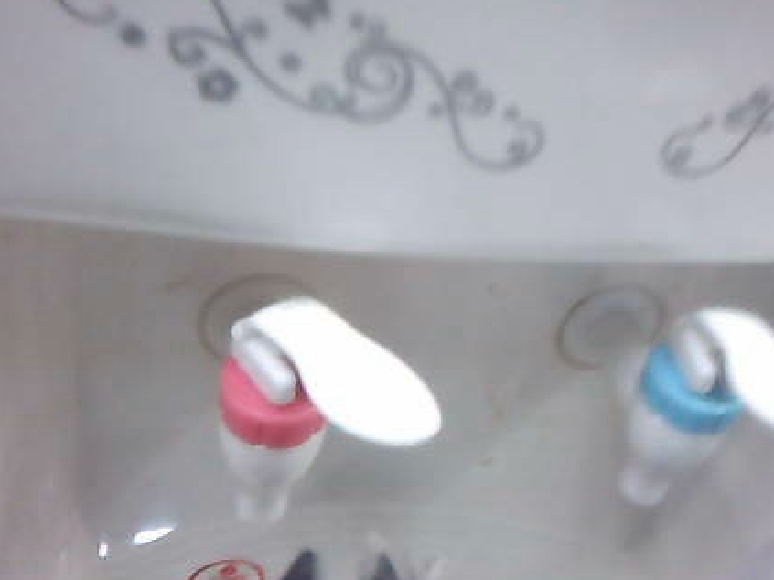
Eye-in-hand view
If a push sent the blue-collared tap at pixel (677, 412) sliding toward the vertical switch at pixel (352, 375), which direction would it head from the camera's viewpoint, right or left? left
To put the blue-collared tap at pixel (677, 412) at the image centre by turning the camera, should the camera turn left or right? right
